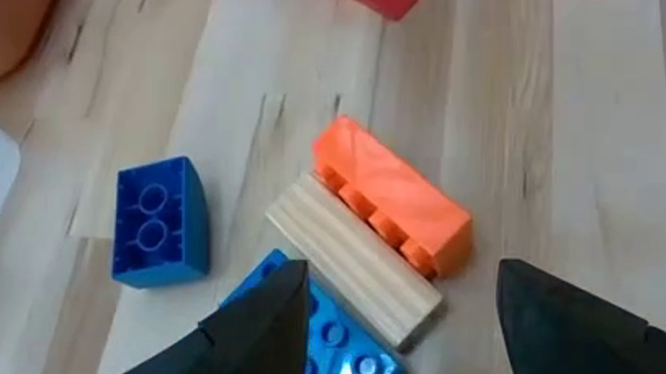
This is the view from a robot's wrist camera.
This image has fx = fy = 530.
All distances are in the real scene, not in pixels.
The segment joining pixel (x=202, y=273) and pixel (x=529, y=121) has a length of 149 millimeters.
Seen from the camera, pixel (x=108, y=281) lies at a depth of 238 millimeters.
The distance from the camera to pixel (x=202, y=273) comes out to 218 millimeters.
